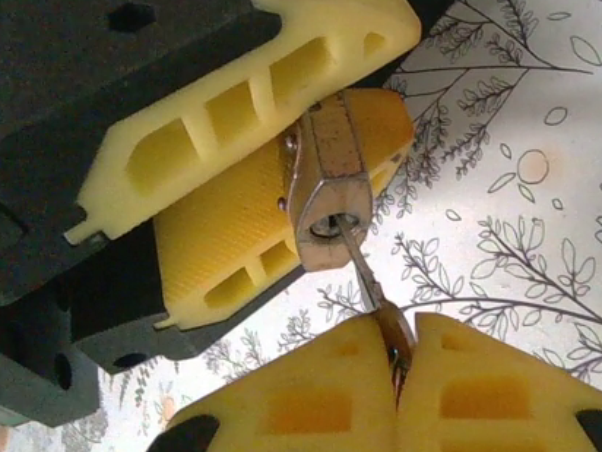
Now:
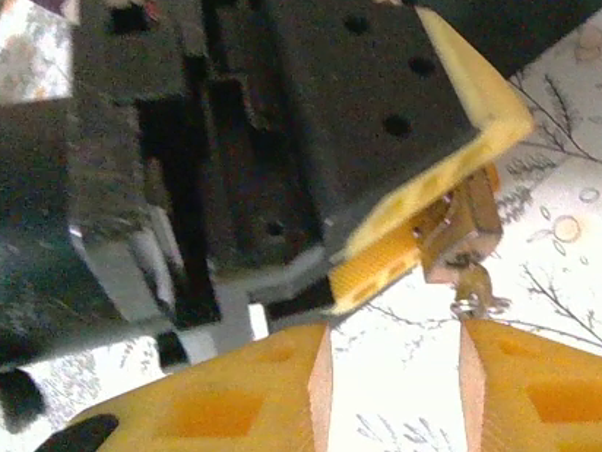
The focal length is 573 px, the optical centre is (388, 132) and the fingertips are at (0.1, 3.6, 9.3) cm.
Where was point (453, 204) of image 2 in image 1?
[299, 149]
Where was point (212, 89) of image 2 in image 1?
out of view
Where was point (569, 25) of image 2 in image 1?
out of view
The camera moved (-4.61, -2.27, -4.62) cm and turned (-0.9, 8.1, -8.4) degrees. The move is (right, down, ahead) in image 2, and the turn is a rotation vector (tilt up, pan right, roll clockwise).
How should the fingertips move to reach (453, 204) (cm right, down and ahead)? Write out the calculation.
Match in image 1: (299, 149)
Lens distortion: small
With the camera's turn undone = (299, 149) rotated by (0.9, -8.1, 8.4) degrees = (213, 121)
Shift in x = 213 - 453 = -240 px
Pixels from centre = 213 - 388 = -175 px
Depth = (focal length * move right - pixels from centre * move ahead) / shift = (573 * (-4.61) - (-175) * (-4.62)) / (-240) = (-2641.53 - 808.5) / (-240) = -3450.03 / (-240) = 14.4 cm
Right of the camera = (x - centre x) * depth / focal length = (453 - 388) * 14.4 / 573 = 1.6 cm
Down from the camera = (y - centre y) * depth / focal length = (204 - 132) * 14.4 / 573 = 1.8 cm
Offset = (right, down, depth) - fingertips = (1.6, 1.8, 14.4) - (0.1, 3.6, 9.3) = (1.5, -1.8, 5.1) cm
Between the fingers? no
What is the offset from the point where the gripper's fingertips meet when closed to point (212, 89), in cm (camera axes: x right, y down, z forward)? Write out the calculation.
Match in image 1: out of view, so can't triangulate
Depth: about 11.2 cm
Right of the camera = (x - centre x) * depth / focal length = (212 - 388) * 11.2 / 573 = -3.4 cm
Down from the camera = (y - centre y) * depth / focal length = (89 - 132) * 11.2 / 573 = -0.8 cm
Offset = (right, down, depth) - fingertips = (-3.4, -0.8, 11.2) - (0.1, 3.6, 9.3) = (-3.5, -4.4, 1.9) cm
Between the fingers? no
